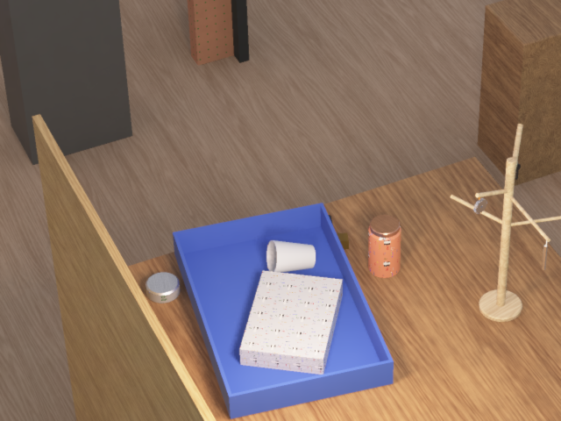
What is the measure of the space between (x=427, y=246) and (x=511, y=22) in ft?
4.253

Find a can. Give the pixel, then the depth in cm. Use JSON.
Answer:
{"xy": [162, 288], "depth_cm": 457.2}

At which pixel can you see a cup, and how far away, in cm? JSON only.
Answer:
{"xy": [289, 256], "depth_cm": 456.1}

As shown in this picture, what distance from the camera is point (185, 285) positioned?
461.9 cm

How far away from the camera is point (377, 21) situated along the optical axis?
6785 millimetres

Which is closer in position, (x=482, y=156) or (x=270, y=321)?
(x=270, y=321)

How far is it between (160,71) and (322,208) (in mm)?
2002

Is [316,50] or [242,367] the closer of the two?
[242,367]

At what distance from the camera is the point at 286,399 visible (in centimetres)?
428.2

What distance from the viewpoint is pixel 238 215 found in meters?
5.976

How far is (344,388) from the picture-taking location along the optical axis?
431.1 centimetres

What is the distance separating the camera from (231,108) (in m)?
6.409

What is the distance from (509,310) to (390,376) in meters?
0.386

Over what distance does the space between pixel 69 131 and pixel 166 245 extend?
593 millimetres

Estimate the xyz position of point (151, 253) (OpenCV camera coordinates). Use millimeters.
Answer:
(-415, 136, 5848)

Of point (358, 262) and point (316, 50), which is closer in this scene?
point (358, 262)

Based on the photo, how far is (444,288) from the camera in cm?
459.3

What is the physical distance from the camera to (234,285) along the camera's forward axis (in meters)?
4.615

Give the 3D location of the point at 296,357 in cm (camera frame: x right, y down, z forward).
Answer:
(3.9, 35.0, 434.8)
